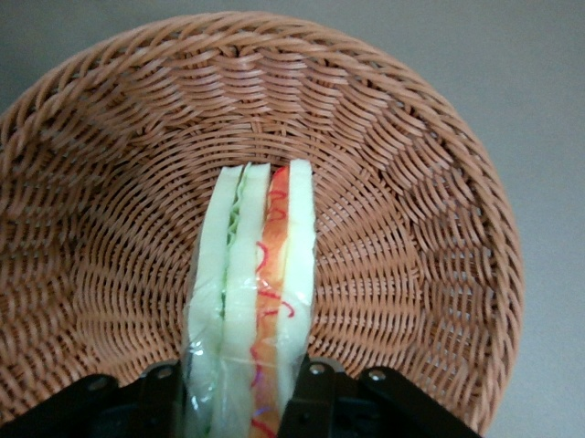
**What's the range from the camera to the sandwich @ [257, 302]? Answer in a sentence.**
Along the camera's viewing axis, the sandwich @ [257, 302] is 5.2 in out.

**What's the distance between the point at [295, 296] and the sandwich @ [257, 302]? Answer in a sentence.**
Taking depth into account, the point at [295, 296] and the sandwich @ [257, 302] are 0.6 in apart.

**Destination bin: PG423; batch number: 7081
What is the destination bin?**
The destination bin is PG423.

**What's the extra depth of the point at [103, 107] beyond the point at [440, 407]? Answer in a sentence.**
How much farther the point at [103, 107] is than the point at [440, 407] from the camera: 3.2 in.

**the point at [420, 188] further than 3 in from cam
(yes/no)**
Yes.

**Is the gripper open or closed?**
Closed around the sandwich

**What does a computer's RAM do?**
RAM temporarily holds the data and programs a computer is currently using.

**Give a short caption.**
Wrapped sandwich over a wicker basket

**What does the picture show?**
A plastic-wrapped sandwich is held between black gripper fingers above a round woven basket on a grey surface.

